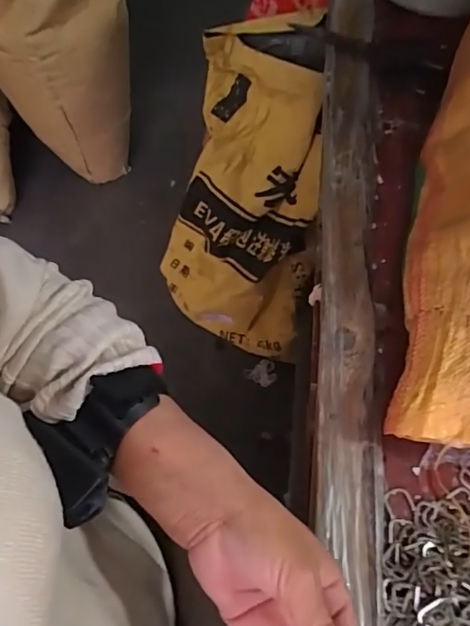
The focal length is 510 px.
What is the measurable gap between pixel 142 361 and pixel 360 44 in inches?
17.83

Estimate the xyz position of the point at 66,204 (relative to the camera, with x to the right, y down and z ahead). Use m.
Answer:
(-0.471, -0.306, 1.409)

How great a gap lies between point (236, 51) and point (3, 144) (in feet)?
2.676

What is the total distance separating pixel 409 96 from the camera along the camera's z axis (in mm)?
543

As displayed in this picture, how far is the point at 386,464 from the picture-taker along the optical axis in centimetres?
36.9

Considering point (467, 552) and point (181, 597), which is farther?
point (181, 597)

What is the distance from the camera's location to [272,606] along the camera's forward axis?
28.0 centimetres

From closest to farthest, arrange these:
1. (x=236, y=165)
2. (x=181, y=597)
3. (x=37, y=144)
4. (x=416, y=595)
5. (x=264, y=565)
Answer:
(x=264, y=565) < (x=416, y=595) < (x=181, y=597) < (x=236, y=165) < (x=37, y=144)

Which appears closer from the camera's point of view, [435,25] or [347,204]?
[347,204]

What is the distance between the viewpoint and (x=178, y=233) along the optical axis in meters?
1.103

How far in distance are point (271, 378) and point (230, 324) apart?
0.146 meters

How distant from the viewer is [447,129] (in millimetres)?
432

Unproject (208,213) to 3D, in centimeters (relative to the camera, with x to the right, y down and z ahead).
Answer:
(-5.3, -19.8, 100.1)

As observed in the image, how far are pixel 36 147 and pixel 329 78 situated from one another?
106.1 cm

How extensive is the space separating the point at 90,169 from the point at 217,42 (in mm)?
650

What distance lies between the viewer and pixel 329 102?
1.798ft

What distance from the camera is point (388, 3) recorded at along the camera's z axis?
2.021ft

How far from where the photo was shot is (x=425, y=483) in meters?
0.362

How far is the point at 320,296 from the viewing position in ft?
1.424

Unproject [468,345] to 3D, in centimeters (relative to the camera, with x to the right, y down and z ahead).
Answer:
(15.6, 2.1, 34.7)

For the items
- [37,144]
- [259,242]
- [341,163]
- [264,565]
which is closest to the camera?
[264,565]

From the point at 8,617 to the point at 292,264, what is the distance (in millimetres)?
871
